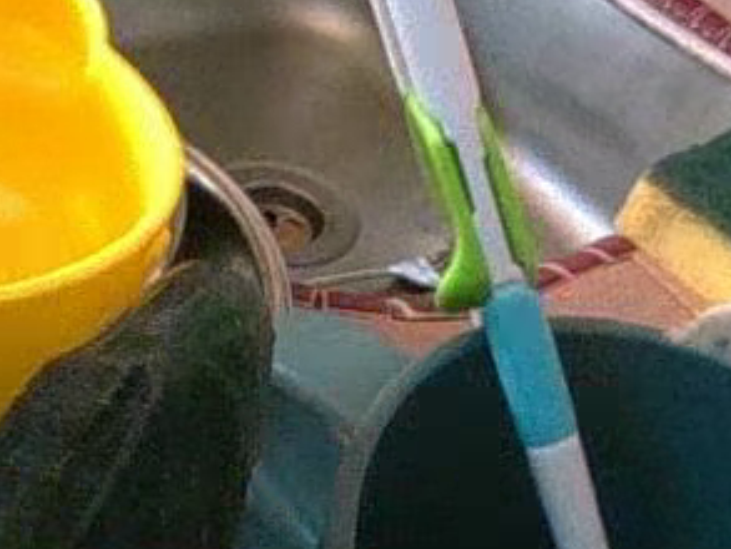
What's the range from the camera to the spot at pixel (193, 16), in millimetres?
636mm
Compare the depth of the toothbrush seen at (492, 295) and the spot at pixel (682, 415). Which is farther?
the spot at pixel (682, 415)
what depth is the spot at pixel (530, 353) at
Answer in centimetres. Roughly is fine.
12cm
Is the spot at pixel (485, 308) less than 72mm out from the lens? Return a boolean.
false
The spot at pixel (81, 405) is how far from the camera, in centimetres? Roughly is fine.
7cm
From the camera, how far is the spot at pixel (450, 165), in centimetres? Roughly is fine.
11cm
